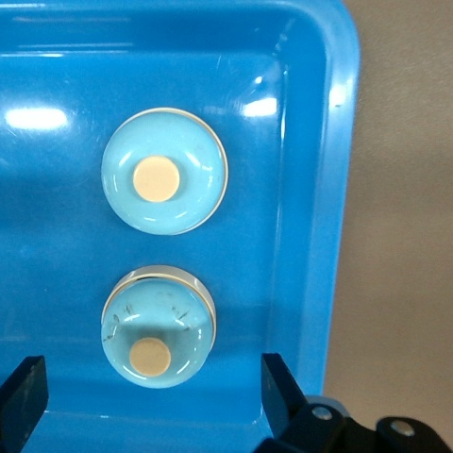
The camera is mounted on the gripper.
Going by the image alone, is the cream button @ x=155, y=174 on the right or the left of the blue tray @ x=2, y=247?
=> right
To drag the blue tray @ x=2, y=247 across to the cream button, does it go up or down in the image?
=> up
